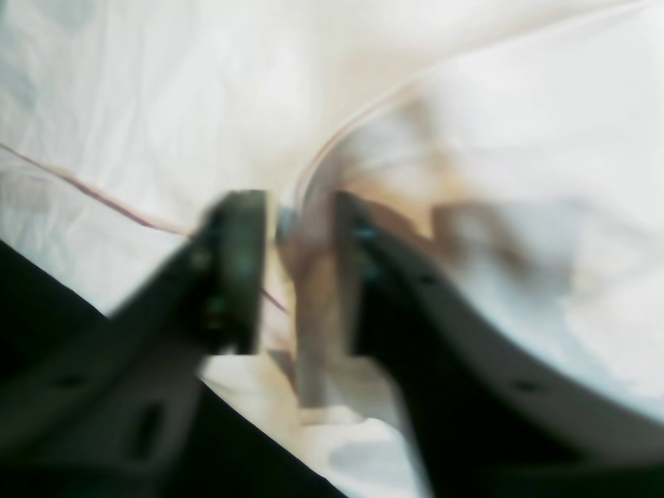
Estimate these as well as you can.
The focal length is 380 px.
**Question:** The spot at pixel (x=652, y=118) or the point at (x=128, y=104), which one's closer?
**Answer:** spot at pixel (x=652, y=118)

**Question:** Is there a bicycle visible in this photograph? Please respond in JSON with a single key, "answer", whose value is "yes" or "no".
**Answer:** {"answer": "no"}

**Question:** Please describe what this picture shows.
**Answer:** The picture shows a close view of two dark, blurred gripper fingers over pale, whitish material that appears to be fabric, with a thin brownish-red line along part of it and a black area in the lower left.

